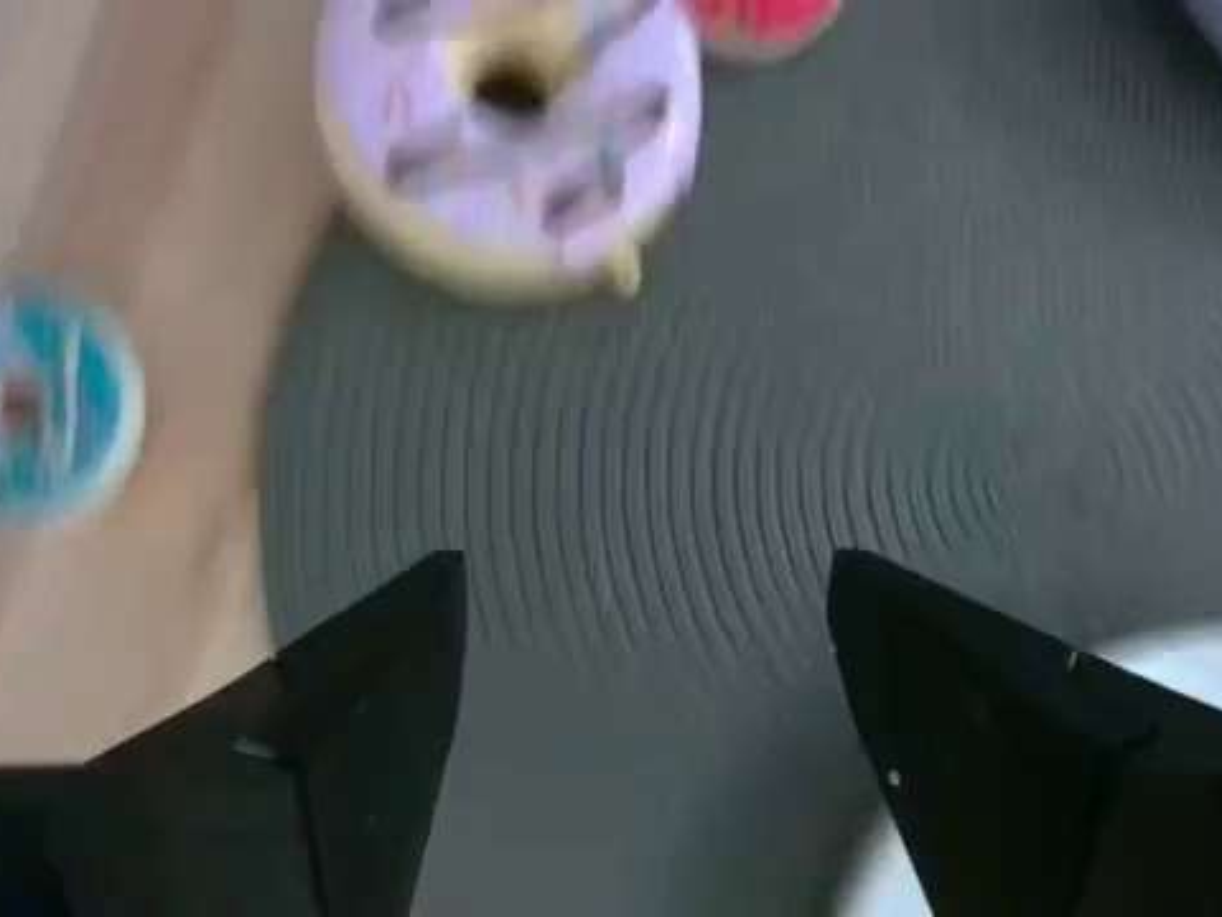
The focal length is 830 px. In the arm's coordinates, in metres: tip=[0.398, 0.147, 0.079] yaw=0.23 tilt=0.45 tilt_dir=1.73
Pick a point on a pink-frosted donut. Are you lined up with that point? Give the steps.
Pink-frosted donut: pixel (449, 149)
Spot straight below the gripper: (623, 571)
Offset right in the picture ≈ -0.036 m
Offset up in the picture ≈ 0.079 m
Picture right, in the arm's axes = (cos(yaw), sin(yaw)) = (cos(0.23), sin(0.23)) = (0.974, 0.228)
Picture up, in the arm's axes = (-sin(yaw), cos(yaw)) = (-0.228, 0.974)
Move = offset right × picture right + offset up × picture up = -0.036 × (0.974, 0.228) + 0.079 × (-0.228, 0.974) = (-0.053, 0.069) m
Target = tip + move = (0.398, 0.147) + (-0.053, 0.069) = (0.345, 0.216) m
Distance to move = √((-0.053)² + 0.069²) = 0.087 m
Lined up (within 0.02 m)? 0.087 ≥ 0.02, so no
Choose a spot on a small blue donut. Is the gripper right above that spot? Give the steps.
Small blue donut: pixel (19, 396)
Spot straight below the gripper: (623, 571)
Offset right in the picture ≈ -0.133 m
Offset up in the picture ≈ 0.037 m
Picture right, in the arm's axes = (cos(yaw), sin(yaw)) = (cos(0.23), sin(0.23)) = (0.974, 0.228)
Picture up, in the arm's axes = (-sin(yaw), cos(yaw)) = (-0.228, 0.974)
Move = offset right × picture right + offset up × picture up = -0.133 × (0.974, 0.228) + 0.037 × (-0.228, 0.974) = (-0.138, 0.006) m
Target = tip + move = (0.398, 0.147) + (-0.138, 0.006) = (0.260, 0.153) m
Distance to move = √((-0.138)² + 0.006²) = 0.138 m
Lined up (within 0.02 m)? 0.138 ≥ 0.02, so no
